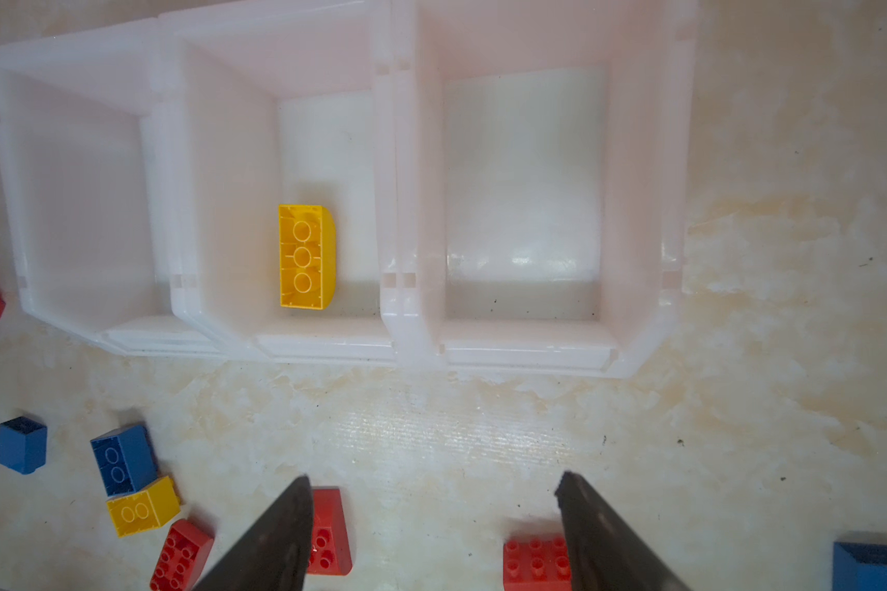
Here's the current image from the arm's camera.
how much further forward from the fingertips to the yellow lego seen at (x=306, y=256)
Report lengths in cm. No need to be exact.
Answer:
The yellow lego seen at (x=306, y=256) is 16 cm ahead.
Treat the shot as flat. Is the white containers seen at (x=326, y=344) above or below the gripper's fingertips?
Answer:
In the shot, the white containers seen at (x=326, y=344) is above the gripper's fingertips.
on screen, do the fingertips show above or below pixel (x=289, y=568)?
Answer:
The fingertips appear above pixel (x=289, y=568) in the picture.
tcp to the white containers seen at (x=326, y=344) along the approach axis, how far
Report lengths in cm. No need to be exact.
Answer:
12 cm along the approach axis.
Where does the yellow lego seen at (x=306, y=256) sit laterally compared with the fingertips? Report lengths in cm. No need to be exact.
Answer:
Looks like 8 cm left.
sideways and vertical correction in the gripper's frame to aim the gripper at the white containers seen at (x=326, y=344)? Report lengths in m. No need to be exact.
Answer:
The in-plane displacement from the gripper axis to the white containers seen at (x=326, y=344) amounts to 0.06 m left and 0.03 m down.
